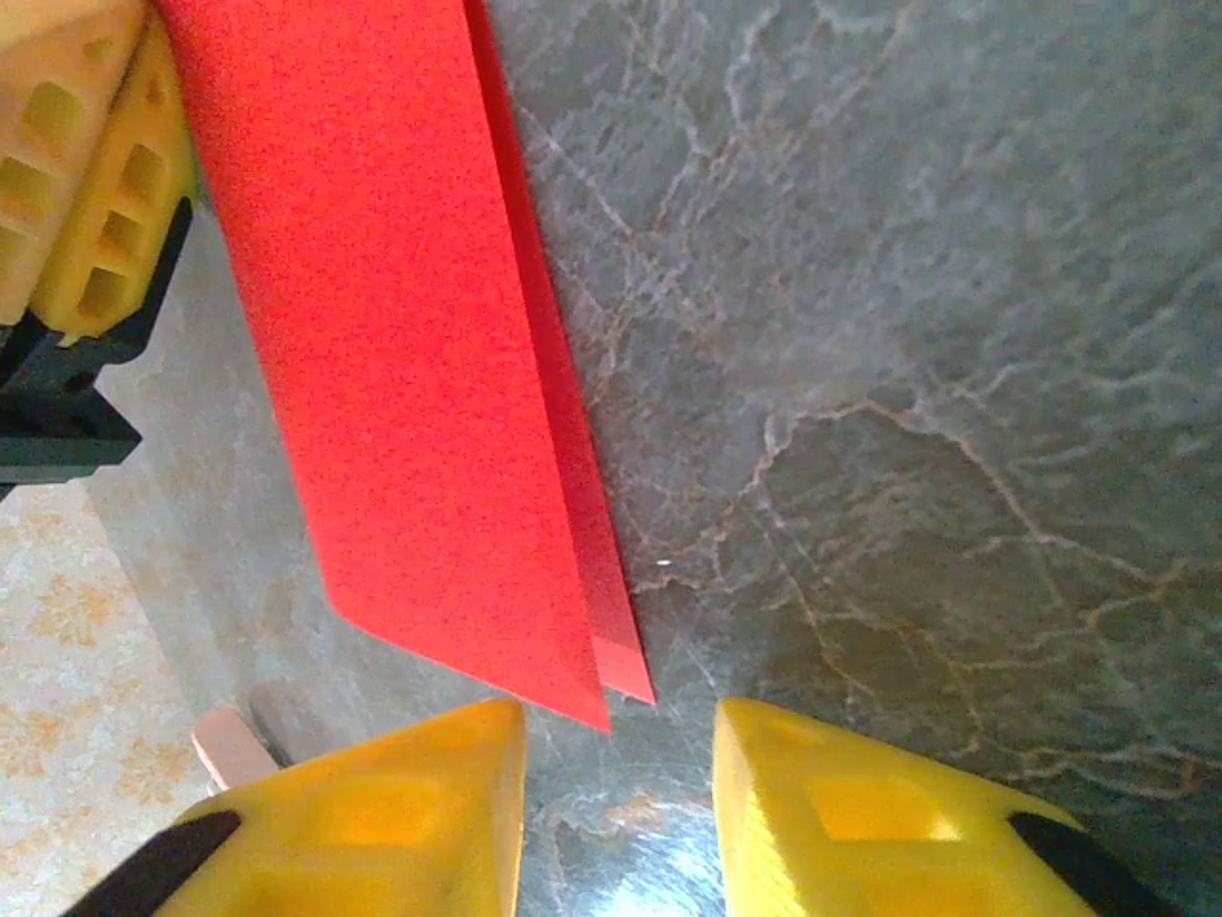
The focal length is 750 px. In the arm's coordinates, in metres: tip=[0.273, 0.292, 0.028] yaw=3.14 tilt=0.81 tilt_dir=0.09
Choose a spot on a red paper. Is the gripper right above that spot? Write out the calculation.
Red paper: pixel (392, 268)
Going straight down, the gripper lands at: (678, 688)
Offset right in the picture ≈ -0.054 m
Offset up in the picture ≈ 0.046 m
Picture right, in the arm's axes = (cos(yaw), sin(yaw)) = (cos(3.14), sin(3.14)) = (-1.000, 0.002)
Picture up, in the arm's axes = (-sin(yaw), cos(yaw)) = (-0.002, -1.000)
Move = offset right × picture right + offset up × picture up = -0.054 × (-1.000, 0.002) + 0.046 × (-0.002, -1.000) = (0.054, -0.046) m
Target = tip + move = (0.273, 0.292) + (0.054, -0.046) = (0.327, 0.246) m
Length of the move = √(0.054² + (-0.046)²) = 0.071 m
Lined up (within 0.02 m)? 0.071 ≥ 0.02, so no
